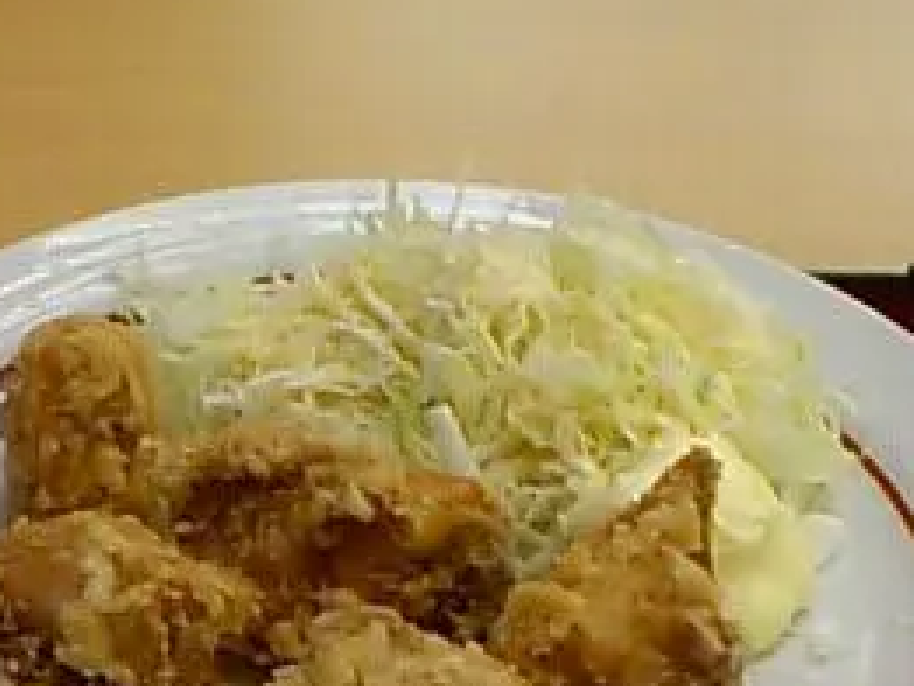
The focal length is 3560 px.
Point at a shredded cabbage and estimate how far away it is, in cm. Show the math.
Pixel: (513, 362)
Edges: (134, 306), (835, 411)
Span in the image = √((835 - 134)² + (411 - 306)²) = 709 px
True span ≈ 14.6 cm
Depth = focal length · true span / span in the image = 3560 · 14.6 / 709 = 73.3 cm
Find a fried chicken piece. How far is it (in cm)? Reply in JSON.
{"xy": [632, 645], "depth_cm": 64.3}
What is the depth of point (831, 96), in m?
0.891
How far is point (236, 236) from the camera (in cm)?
77.9
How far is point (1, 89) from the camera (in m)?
0.888
